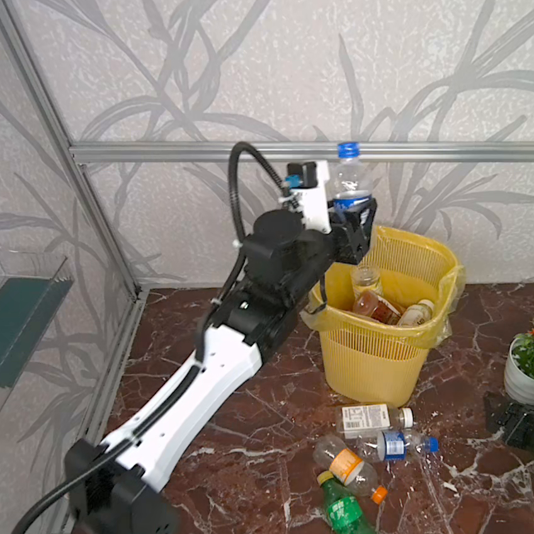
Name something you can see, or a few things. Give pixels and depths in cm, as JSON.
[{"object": "orange white milk tea bottle", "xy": [417, 315], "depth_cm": 93.1}]
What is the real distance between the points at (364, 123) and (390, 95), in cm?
7.4
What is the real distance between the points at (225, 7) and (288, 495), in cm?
87.2
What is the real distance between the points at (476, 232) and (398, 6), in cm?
53.5
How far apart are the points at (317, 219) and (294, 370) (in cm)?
52.9
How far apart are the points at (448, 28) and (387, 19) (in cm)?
10.8
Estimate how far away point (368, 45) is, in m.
0.832
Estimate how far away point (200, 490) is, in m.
0.889
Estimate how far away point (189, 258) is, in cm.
120.3
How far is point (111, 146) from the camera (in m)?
0.948
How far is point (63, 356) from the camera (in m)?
0.975
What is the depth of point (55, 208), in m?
0.953
